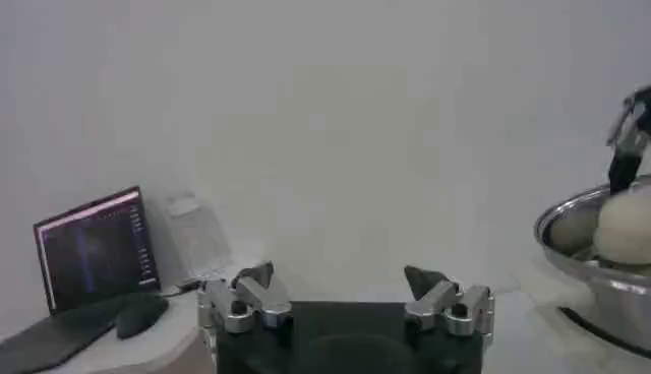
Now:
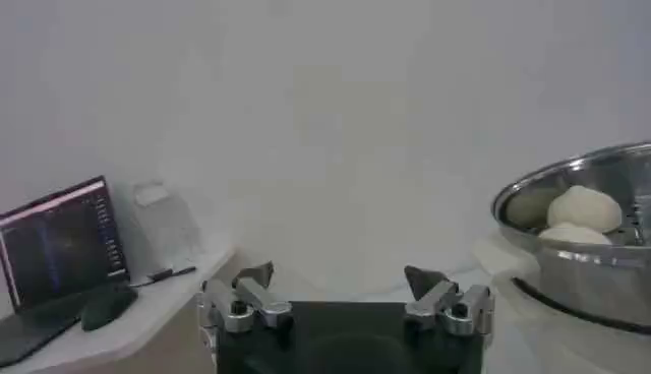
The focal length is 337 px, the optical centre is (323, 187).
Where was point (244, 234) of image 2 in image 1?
[272, 247]
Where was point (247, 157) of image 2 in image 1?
[278, 171]
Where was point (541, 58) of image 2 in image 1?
[582, 76]
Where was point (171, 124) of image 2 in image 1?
[204, 137]
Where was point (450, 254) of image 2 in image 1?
[482, 275]
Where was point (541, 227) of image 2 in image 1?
[588, 251]
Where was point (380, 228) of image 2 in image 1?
[410, 245]
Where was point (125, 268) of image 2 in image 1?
[156, 277]
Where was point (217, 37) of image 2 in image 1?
[252, 54]
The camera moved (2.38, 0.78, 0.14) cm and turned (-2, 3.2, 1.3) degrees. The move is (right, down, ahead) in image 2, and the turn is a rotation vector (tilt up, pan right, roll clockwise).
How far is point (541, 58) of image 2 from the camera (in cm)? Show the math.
In image 1: (582, 76)
Lens distortion: small
With the camera's turn undone = (582, 76) rotated by (2, -3.2, -1.3) degrees = (554, 62)
Disparity in x = 554 - 541 = 13 px
Pixels from centre = 554 - 323 = 231 px
Depth = (focal length · move right - pixels from centre · move ahead) / disparity = (337 · 2.38 - 231 · 0.14) / 13 = (802.06 - 32.34) / 13 = 769.72 / 13 = 59.2 cm
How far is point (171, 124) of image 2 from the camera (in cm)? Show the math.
In image 1: (204, 137)
Lens distortion: small
With the camera's turn undone = (204, 137) rotated by (2, -3.2, -1.3) degrees = (180, 127)
Disparity in x = 180 - 171 = 9 px, too small to triangulate
Estimated depth ≈ 76.8 cm
